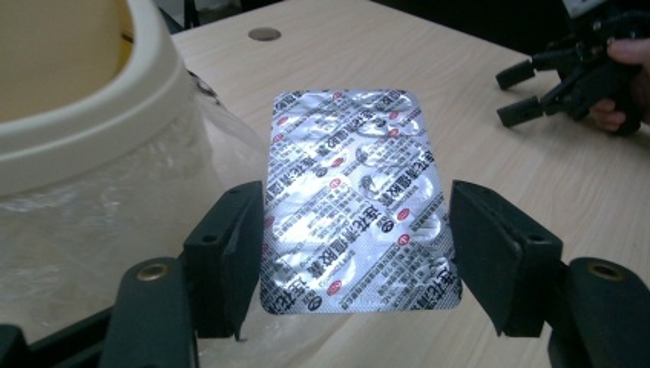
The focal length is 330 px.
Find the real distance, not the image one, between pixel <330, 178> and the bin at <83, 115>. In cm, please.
8.9 cm

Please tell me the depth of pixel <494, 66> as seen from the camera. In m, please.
0.466 m

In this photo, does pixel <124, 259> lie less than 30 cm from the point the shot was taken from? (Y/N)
Y

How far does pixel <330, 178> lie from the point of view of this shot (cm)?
11.1 cm

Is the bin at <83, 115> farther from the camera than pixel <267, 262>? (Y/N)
Y

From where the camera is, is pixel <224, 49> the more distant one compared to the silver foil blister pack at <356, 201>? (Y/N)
Y

